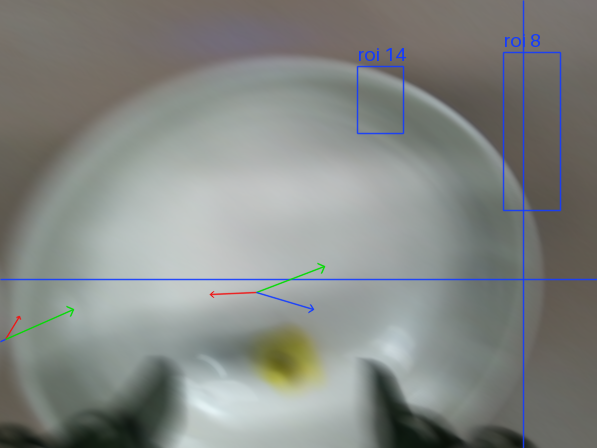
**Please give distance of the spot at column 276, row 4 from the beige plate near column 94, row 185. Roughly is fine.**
9 cm

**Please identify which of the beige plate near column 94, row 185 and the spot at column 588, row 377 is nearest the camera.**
the beige plate near column 94, row 185

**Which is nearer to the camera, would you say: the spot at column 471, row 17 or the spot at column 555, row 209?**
the spot at column 471, row 17

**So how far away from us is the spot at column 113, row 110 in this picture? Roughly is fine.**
15 cm

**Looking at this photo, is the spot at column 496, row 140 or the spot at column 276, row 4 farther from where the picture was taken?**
the spot at column 496, row 140

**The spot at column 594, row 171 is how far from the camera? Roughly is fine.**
18 cm

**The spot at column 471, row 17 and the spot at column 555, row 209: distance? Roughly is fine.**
9 cm

